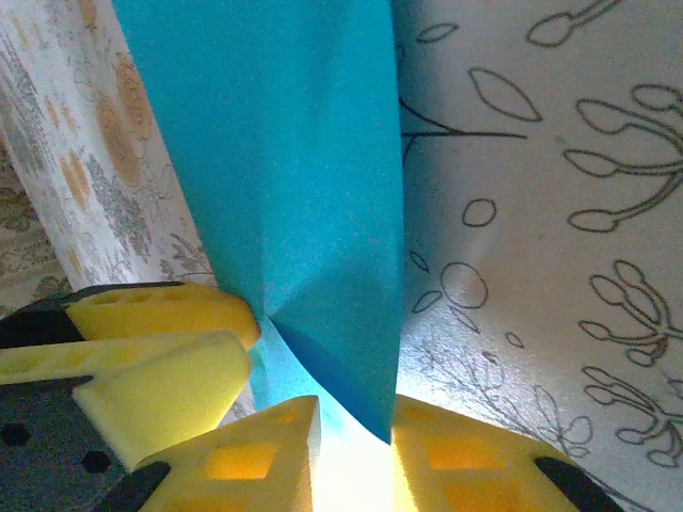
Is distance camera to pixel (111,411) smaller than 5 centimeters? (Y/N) N.
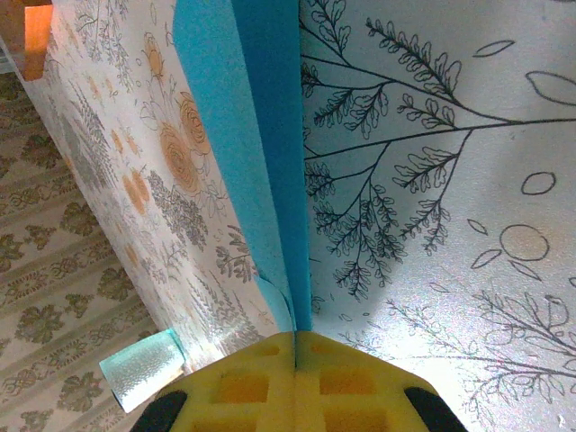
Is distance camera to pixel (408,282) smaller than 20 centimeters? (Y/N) Y.
